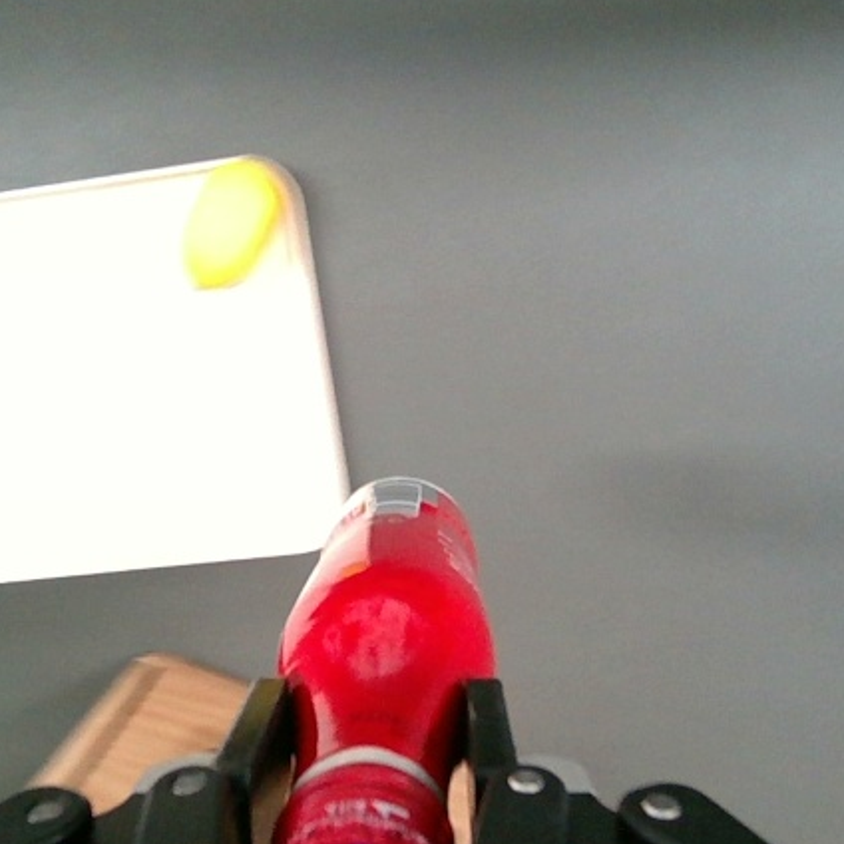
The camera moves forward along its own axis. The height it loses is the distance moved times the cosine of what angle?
12 degrees.
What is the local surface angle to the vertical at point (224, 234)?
85 degrees.
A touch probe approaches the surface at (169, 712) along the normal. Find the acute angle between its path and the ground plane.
12 degrees.
